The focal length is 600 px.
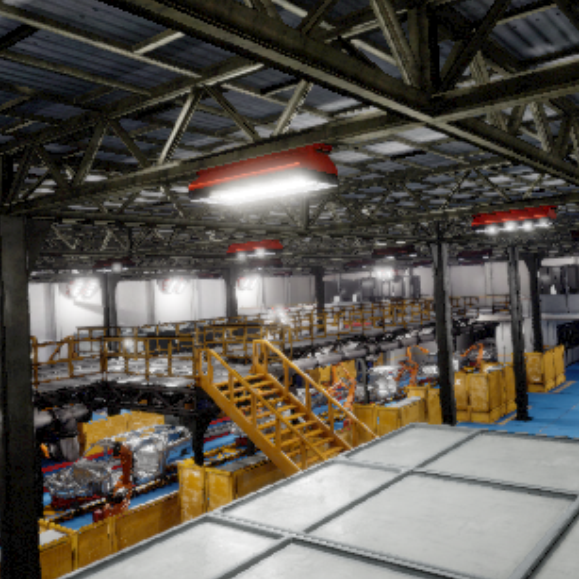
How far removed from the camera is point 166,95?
289 inches

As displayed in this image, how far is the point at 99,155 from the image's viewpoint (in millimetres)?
11069

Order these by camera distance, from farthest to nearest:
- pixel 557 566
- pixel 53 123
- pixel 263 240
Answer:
1. pixel 263 240
2. pixel 53 123
3. pixel 557 566

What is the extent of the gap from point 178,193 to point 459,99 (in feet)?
36.3

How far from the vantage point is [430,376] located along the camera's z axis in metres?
37.5

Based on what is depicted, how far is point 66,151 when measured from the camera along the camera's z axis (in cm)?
1069

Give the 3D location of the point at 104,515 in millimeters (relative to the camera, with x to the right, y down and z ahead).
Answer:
(-5028, 6272, 17624)

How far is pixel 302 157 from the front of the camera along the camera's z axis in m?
5.78

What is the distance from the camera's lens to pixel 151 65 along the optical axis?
681cm

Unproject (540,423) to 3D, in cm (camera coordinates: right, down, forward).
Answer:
(1136, 599, 2630)

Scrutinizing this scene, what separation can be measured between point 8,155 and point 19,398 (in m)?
3.88

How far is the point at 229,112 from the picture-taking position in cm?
668

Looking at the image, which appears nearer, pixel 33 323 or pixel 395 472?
pixel 395 472

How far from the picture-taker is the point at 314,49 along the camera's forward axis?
3883 mm

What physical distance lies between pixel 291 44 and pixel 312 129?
2.23 m

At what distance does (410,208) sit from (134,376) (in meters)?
10.4

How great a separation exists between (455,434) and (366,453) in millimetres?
1421

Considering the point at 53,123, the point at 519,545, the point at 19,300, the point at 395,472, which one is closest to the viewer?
the point at 519,545

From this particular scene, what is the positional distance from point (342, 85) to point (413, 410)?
62.7 ft

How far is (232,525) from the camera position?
220 inches

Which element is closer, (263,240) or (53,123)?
(53,123)

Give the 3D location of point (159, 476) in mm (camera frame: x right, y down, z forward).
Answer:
(-4426, 6515, 21970)

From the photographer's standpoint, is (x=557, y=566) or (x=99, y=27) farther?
(x=99, y=27)
